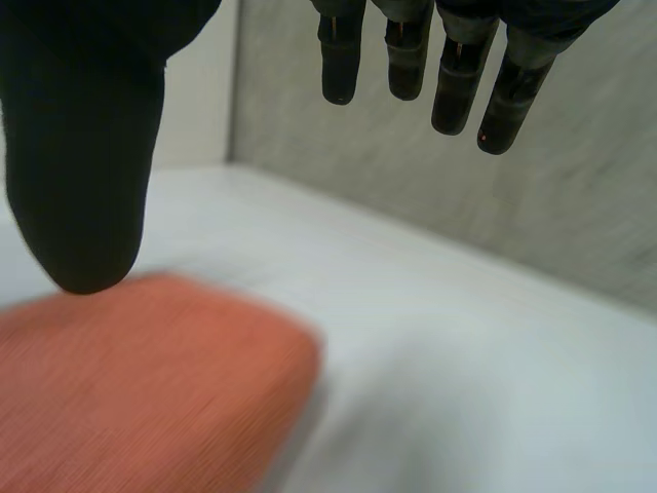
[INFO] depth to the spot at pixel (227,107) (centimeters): 87
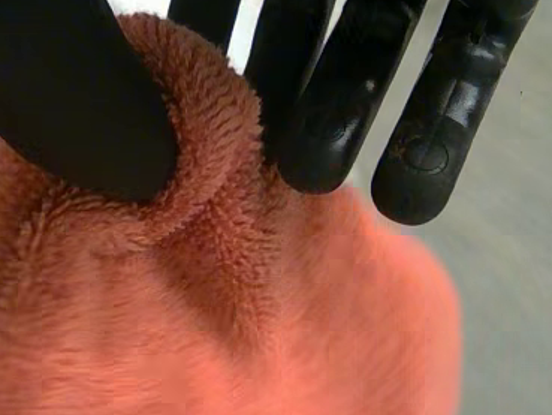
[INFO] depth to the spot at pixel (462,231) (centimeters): 70
